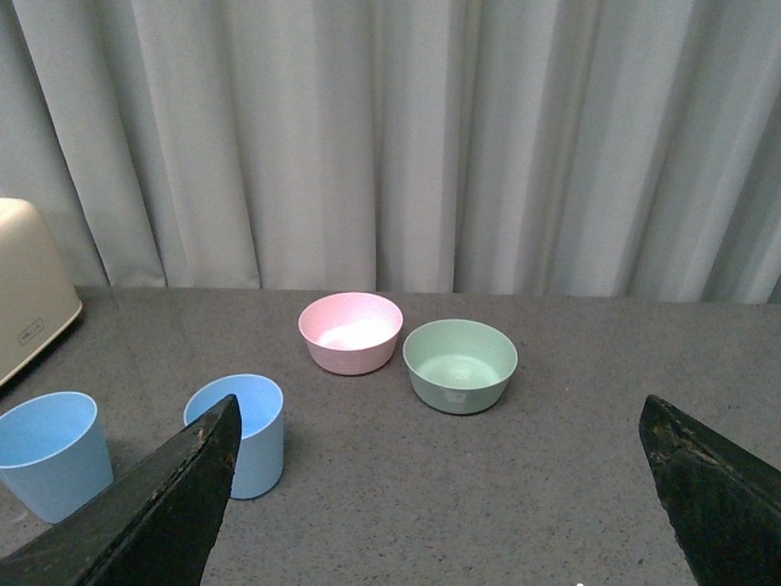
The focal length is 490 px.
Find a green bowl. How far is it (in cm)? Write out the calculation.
Location: (461, 360)
Endpoints: (408, 366), (515, 366)
Span in pixels = 515 − 408 = 107 px
Physical span ≈ 11.5 cm
Distance = focal length × physical span / span in pixels = 490 × 11.5 / 107 = 52.7 cm
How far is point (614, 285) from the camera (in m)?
0.711
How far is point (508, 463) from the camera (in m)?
0.441
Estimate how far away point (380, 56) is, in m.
0.587
